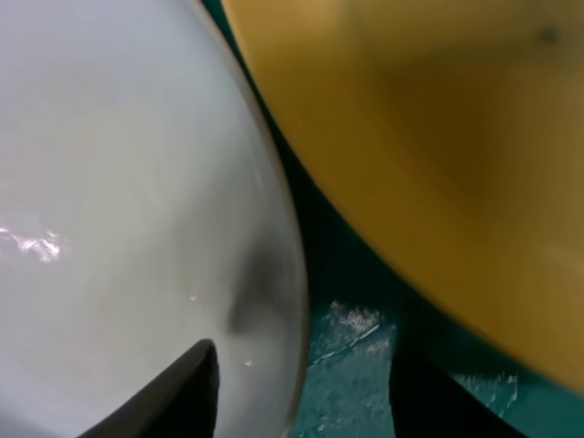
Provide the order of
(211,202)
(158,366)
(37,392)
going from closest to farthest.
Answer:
(211,202), (158,366), (37,392)

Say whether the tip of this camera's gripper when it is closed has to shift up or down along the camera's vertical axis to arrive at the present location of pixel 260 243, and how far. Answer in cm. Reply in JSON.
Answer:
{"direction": "up", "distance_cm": 2.9}

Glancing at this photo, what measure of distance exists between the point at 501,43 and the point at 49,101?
0.338ft

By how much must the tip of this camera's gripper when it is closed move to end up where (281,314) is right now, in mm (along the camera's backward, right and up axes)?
(-4, -5, 11)

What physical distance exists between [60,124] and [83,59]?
1.9 cm

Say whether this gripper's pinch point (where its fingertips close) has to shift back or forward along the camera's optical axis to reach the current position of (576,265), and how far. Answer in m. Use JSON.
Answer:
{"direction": "back", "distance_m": 0.019}

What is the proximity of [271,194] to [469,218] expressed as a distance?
0.043 metres

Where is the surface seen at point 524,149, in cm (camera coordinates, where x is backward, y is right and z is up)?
(-7.2, 4.4, 1.3)

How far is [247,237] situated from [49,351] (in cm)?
8.6

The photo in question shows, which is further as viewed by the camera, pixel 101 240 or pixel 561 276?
pixel 101 240

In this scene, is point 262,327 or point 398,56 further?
point 262,327

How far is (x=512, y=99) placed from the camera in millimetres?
70

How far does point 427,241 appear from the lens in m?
0.083

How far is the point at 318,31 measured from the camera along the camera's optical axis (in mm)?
76

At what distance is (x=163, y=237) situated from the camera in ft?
0.338

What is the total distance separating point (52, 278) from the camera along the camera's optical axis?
120 mm

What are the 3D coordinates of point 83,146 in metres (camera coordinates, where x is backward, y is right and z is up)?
(-0.101, -0.053, 0.018)

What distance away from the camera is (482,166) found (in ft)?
0.249

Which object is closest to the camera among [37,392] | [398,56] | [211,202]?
[398,56]

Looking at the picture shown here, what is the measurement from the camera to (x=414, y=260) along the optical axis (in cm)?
8.5

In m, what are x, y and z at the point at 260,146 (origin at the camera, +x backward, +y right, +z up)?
(-0.087, -0.007, 0.016)

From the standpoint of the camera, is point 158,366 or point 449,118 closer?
point 449,118

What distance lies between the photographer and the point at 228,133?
0.089 meters

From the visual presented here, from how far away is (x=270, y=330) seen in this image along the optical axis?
0.334 ft

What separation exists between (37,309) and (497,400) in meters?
0.135

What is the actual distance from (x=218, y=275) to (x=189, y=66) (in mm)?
50

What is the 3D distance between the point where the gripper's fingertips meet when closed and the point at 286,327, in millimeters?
10
